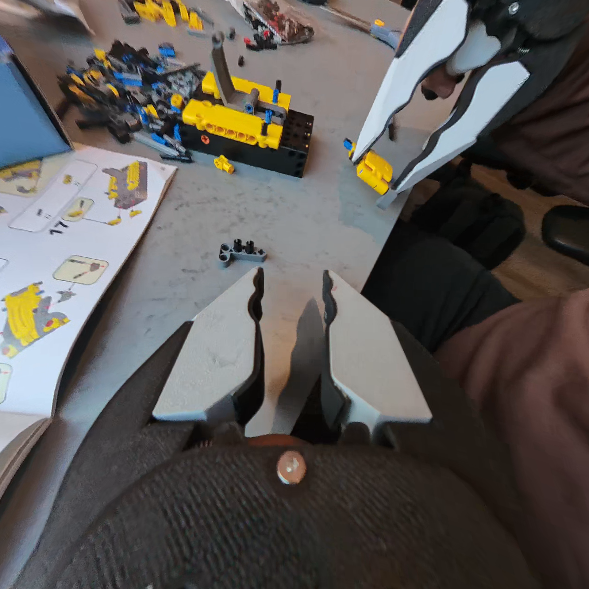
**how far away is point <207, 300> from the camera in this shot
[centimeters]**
The depth is 15.7cm.

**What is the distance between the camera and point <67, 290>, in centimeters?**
It's roughly 13.4cm from the lens.

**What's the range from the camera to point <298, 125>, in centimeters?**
I'd say 22.0cm.

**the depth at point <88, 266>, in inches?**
That's 5.7in.

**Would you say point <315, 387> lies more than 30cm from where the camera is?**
No

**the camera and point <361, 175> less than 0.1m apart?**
No

